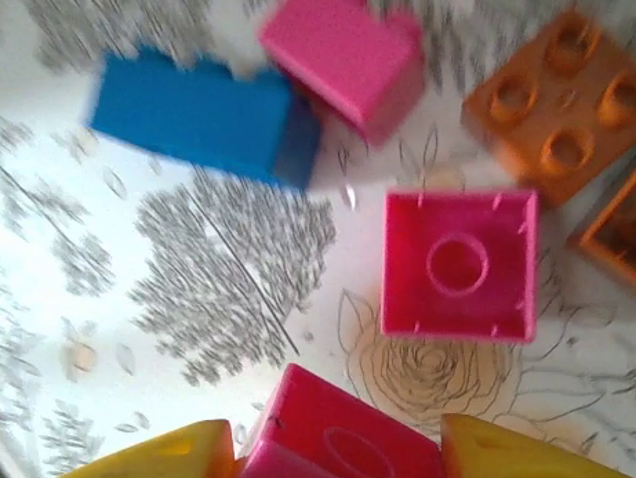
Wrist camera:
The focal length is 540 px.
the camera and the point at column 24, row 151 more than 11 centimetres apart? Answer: yes
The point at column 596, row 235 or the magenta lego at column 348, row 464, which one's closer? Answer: the magenta lego at column 348, row 464
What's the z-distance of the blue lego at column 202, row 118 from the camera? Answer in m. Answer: 0.120 metres
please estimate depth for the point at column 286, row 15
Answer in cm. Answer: 11.7 centimetres
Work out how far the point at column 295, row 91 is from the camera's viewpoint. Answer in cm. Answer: 12.2 centimetres
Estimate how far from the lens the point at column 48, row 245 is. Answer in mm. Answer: 163 millimetres
